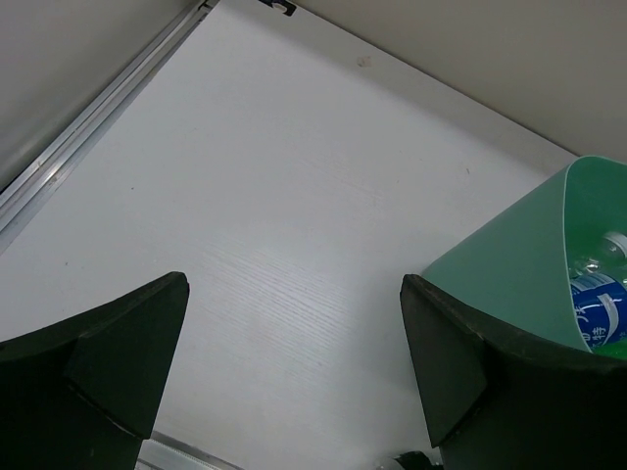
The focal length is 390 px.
Between the bin at 518,264 and the spot at pixel 518,166, the more distant from the lens is the spot at pixel 518,166.
Between the spot at pixel 411,156 and the spot at pixel 23,367, the object deeper in the scene is the spot at pixel 411,156.
The bin at 518,264 and the spot at pixel 411,156 are 32.7 cm apart.
The range from the camera to the spot at pixel 141,59 is 58.8 cm.
Out of the spot at pixel 446,366 and the spot at pixel 429,219, the one further from the camera is the spot at pixel 429,219.
The scene depth at the spot at pixel 393,166 is 60.5 cm.
The vector from the spot at pixel 23,367 to the spot at pixel 141,59 has a length of 63.6 cm.
